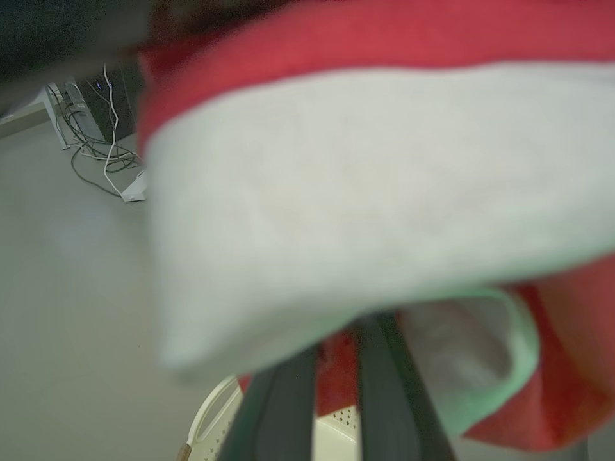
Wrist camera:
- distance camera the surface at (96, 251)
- 99.3 cm
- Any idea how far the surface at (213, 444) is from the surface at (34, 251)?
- 97.8 cm
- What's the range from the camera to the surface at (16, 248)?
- 105.9 cm
